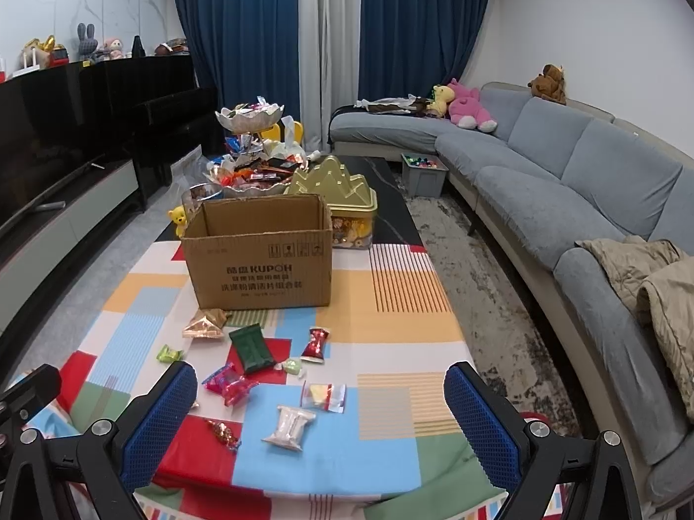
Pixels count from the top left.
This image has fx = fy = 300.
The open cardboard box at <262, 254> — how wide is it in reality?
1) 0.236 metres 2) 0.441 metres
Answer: 1
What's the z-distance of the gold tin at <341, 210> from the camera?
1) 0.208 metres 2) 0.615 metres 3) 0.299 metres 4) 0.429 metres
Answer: 2
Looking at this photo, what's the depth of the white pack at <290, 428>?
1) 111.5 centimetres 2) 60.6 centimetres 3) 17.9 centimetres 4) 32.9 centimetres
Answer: 4
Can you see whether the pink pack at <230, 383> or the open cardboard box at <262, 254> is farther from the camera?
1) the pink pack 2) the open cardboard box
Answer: 2
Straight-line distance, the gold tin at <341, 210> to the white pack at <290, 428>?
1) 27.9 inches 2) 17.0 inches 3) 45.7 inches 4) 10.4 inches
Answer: 2
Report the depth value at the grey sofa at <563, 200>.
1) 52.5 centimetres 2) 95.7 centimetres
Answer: 2
